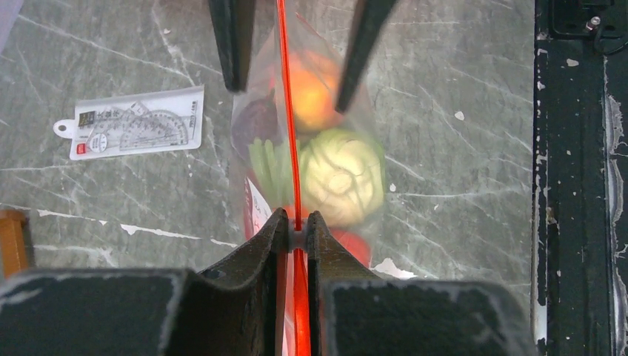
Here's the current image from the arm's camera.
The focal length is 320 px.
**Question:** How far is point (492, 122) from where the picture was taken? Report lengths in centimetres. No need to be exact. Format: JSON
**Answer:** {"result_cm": 33}

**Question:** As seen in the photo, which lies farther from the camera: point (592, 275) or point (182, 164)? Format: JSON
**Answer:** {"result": "point (182, 164)"}

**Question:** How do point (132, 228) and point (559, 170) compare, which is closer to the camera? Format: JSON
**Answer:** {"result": "point (559, 170)"}

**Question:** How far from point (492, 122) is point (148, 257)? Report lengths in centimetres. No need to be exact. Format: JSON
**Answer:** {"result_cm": 40}

